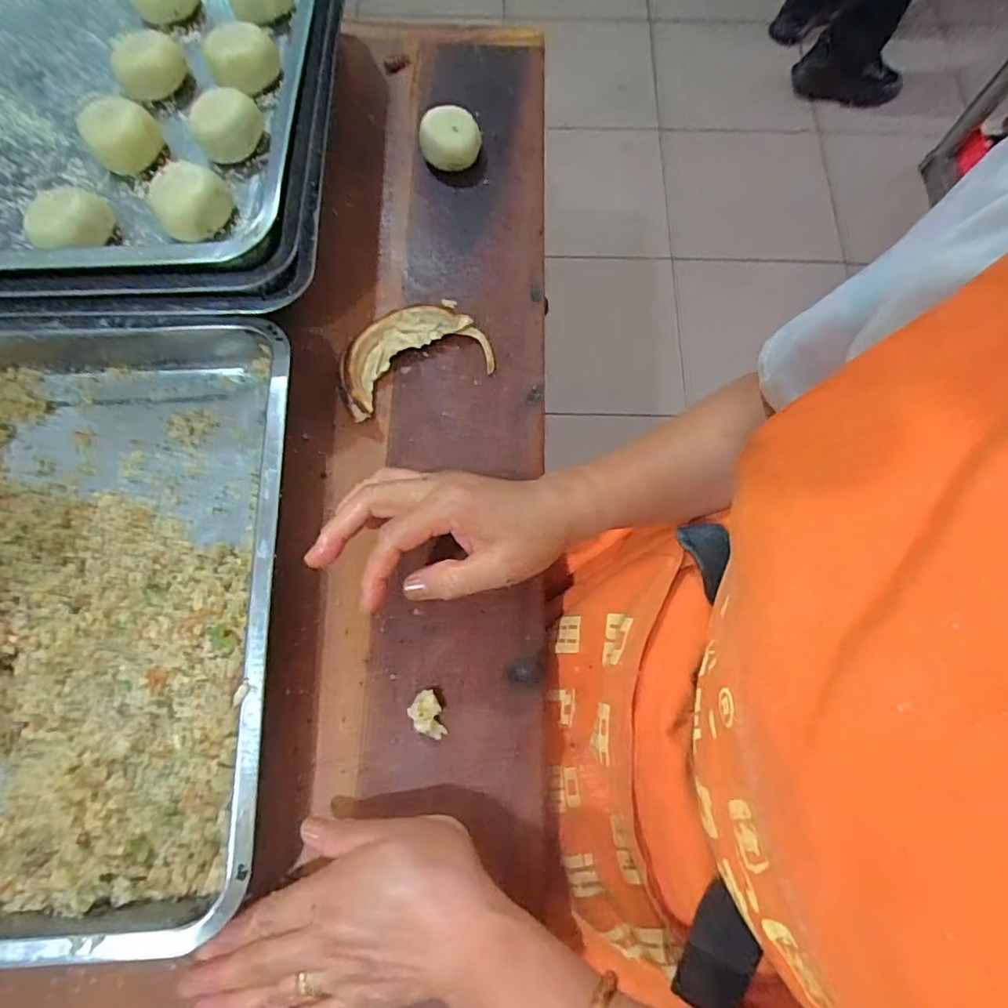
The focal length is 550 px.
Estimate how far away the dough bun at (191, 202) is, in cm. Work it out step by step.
Edge pixels: (147, 202), (234, 202)
Actual size ≈ 6.1 cm
Apparent size = 234 − 147 = 87 px
Depth = focal length × actual size ÷ apparent size = 550 × 6.1 ÷ 87 = 38.6 cm
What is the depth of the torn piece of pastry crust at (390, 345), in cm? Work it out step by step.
Edge pixels: (342, 388), (485, 335)
Actual size ≈ 11.8 cm
Apparent size = √((485 − 342)² + (388 − 335)²) = 153 px
Depth = focal length × actual size ÷ apparent size = 550 × 11.8 ÷ 153 = 42.4 cm
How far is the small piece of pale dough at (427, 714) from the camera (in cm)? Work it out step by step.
Edge pixels: (430, 688), (430, 739)
Actual size ≈ 3.3 cm
Apparent size = 739 − 688 = 51 px
Depth = focal length × actual size ÷ apparent size = 550 × 3.3 ÷ 51 = 35.6 cm
